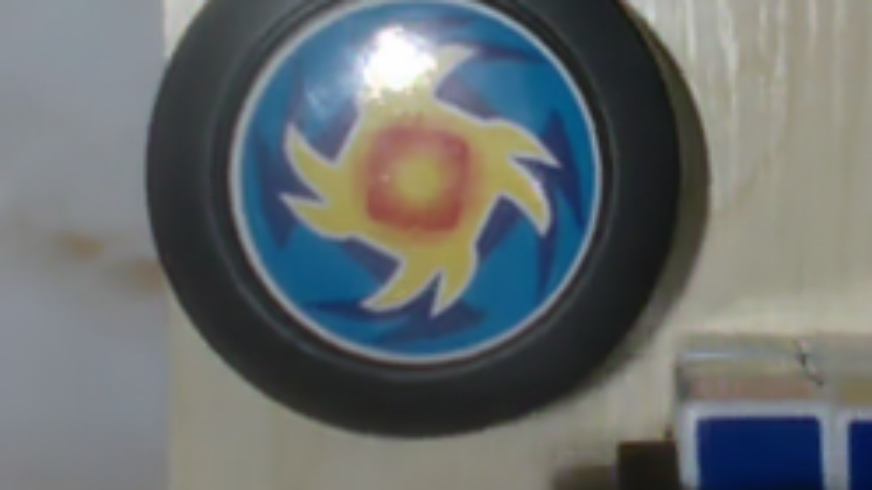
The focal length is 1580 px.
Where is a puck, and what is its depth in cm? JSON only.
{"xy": [418, 176], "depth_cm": 21.2}
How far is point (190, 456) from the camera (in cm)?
24.4
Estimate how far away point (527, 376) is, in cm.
21.6
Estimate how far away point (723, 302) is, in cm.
24.3
